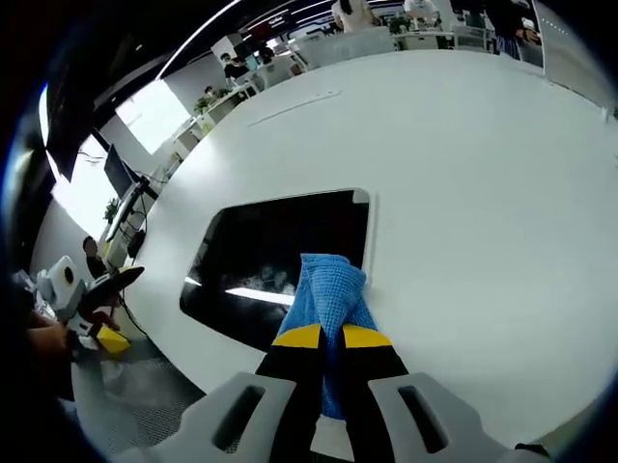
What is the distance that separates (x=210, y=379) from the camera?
5.48 inches

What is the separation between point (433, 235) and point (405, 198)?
45mm

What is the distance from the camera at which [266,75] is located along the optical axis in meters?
1.630

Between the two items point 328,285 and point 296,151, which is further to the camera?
point 296,151

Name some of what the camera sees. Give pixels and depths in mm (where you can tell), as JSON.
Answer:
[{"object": "large white table", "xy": [483, 193], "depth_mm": 136}, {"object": "blue cleaning cloth", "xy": [328, 289], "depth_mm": 104}, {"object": "dark rectangular mirror", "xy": [270, 255]}]

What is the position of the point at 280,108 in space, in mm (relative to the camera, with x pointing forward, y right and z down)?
(480, -109, -351)

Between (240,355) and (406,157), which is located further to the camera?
(406,157)

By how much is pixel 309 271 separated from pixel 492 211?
159 mm

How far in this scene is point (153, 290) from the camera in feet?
0.857

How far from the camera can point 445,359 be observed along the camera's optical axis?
91mm

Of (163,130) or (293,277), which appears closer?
(293,277)

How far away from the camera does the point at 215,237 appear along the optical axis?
242 mm

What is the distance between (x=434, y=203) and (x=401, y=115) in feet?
0.584

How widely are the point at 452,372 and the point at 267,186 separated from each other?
27.7 cm

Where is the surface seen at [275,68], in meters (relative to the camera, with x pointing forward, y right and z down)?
(1.596, -0.468, -1.767)

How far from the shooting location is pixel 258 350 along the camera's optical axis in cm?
14.3

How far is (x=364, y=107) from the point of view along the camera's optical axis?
29.8cm

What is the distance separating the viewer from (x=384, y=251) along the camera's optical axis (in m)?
0.149
